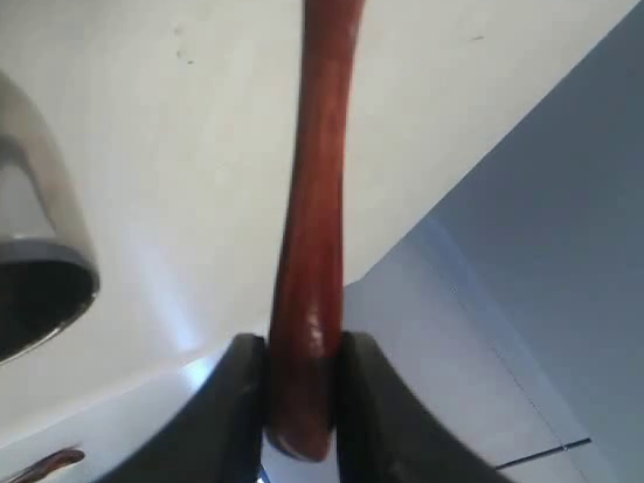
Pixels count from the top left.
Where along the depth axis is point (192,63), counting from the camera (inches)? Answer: 8.6
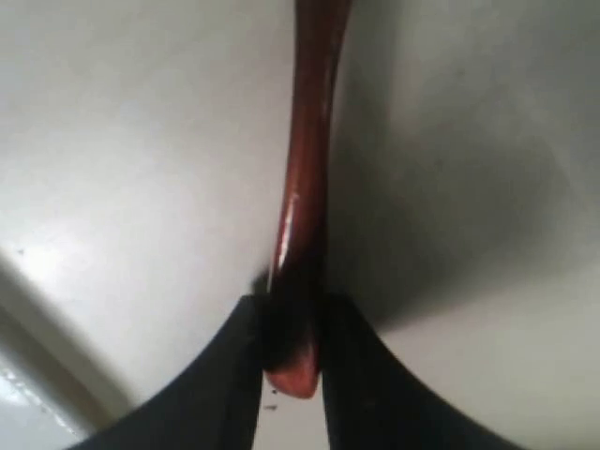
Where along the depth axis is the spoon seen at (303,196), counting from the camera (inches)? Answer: 3.8
